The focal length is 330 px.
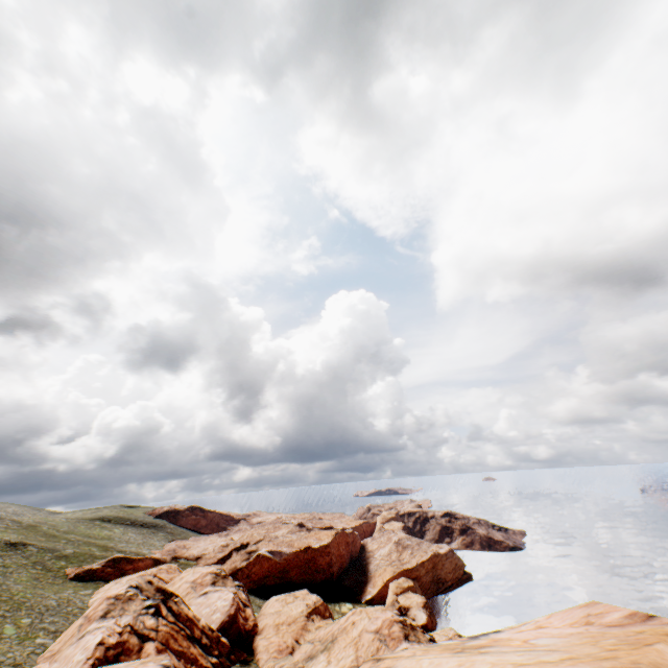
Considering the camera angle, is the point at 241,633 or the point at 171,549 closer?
the point at 241,633

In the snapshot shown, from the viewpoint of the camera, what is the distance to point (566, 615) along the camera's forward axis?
696cm

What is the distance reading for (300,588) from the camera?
63594 mm

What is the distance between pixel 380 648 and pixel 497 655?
41705 millimetres

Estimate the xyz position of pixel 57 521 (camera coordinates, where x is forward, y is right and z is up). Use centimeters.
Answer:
(7269, -6008, -4077)

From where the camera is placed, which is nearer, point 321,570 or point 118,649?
point 118,649

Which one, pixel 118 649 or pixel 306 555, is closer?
pixel 118 649

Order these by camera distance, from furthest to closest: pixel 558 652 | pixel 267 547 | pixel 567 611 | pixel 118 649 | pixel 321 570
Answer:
pixel 321 570 > pixel 267 547 > pixel 118 649 > pixel 567 611 > pixel 558 652

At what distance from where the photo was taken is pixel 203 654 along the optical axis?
3197 centimetres

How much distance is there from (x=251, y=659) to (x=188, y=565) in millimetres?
34165

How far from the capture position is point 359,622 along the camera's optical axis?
127ft

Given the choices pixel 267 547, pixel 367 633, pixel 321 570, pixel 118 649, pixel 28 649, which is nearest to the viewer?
pixel 118 649

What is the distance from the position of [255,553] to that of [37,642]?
36872 mm

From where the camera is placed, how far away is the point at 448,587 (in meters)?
67.8

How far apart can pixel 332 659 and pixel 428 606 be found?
92.2 ft

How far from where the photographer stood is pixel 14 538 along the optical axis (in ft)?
183

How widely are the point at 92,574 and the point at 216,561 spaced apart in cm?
2177

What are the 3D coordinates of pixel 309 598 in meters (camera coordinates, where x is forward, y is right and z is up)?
(48.97, -3.60, -38.79)

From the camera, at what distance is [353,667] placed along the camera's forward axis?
107 feet

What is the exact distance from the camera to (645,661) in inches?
123

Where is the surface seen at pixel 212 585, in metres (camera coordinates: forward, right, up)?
(44.38, -16.16, -33.35)

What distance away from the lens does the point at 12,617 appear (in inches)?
1348

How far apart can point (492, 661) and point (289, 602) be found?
57.1 meters
